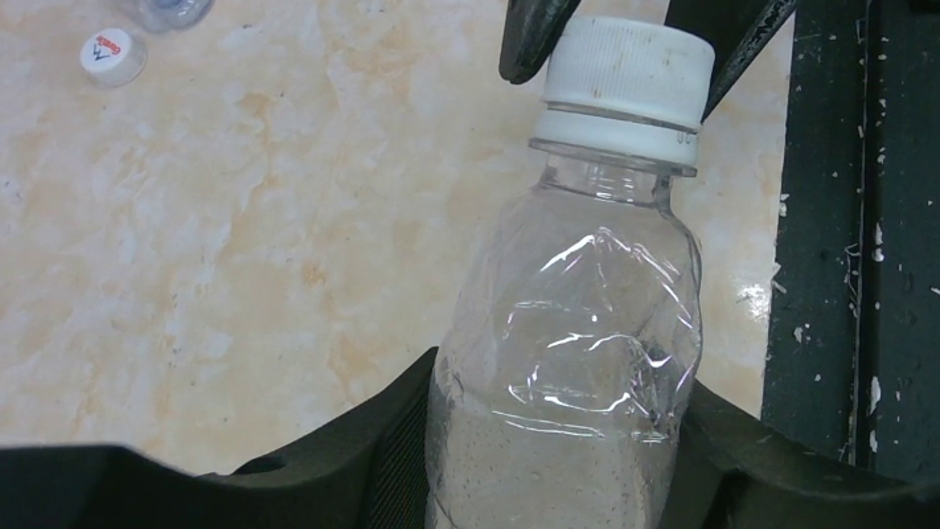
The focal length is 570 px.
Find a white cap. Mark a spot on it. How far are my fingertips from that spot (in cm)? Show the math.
Where the fingertips would meet: at (546, 357), depth: about 14.9 cm
White cap: at (114, 52), depth: about 32.2 cm
Forward = object depth - fingertip depth = 32.2 - 14.9 = 17.3 cm
Right of the fingertips: about -24.7 cm
Down from the fingertips: about -15.1 cm
Total distance = sqrt(forward^2 + right^2 + down^2) = sqrt(17.3^2 + (-24.7)^2 + (-15.1)^2) = 33.7 cm
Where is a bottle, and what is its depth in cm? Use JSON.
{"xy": [570, 349], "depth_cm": 9.2}
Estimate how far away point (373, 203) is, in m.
0.281
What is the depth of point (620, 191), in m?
0.098
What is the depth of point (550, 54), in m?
0.103
